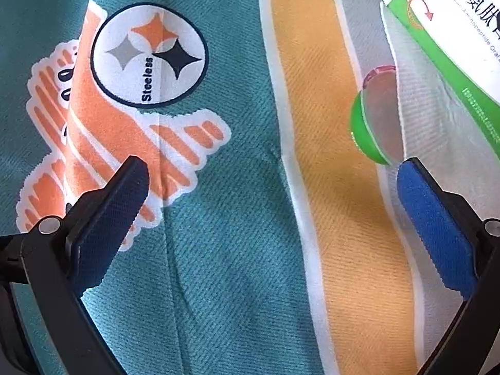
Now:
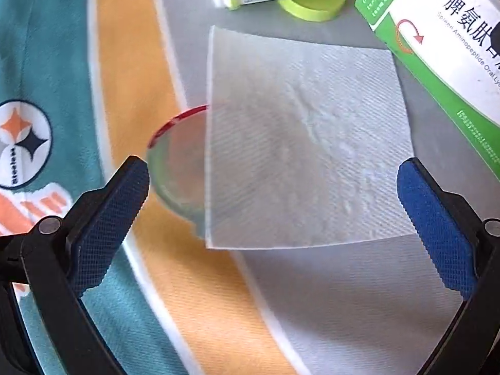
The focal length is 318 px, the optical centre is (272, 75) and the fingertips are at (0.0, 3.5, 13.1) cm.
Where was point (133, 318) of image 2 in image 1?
[277, 283]
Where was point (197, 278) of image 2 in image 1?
[367, 236]
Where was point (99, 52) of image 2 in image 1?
out of view
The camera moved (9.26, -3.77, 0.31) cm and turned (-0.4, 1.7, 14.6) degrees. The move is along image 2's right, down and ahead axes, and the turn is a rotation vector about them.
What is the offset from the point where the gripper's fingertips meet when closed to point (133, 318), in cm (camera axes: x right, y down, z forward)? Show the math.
Same point in image 1: (277, 283)
Lens distortion: too large to triangulate
Depth ~ 11.3 cm
Right of the camera ~ -7.0 cm
Down from the camera ~ 12.3 cm
Offset = (right, down, depth) - fingertips = (-7.0, 12.3, 11.3) - (0.0, 3.5, 13.1) = (-7.0, 8.8, -1.8) cm
Is that point where the fingertips would close? no
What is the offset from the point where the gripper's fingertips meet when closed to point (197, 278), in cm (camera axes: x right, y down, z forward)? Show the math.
Same point in image 1: (367, 236)
Lens distortion: too large to triangulate
Depth ~ 13.1 cm
Right of the camera ~ -3.7 cm
Down from the camera ~ 10.1 cm
Offset = (right, down, depth) - fingertips = (-3.7, 10.1, 13.1) - (0.0, 3.5, 13.1) = (-3.7, 6.6, 0.0) cm
Is that point where the fingertips would close? no
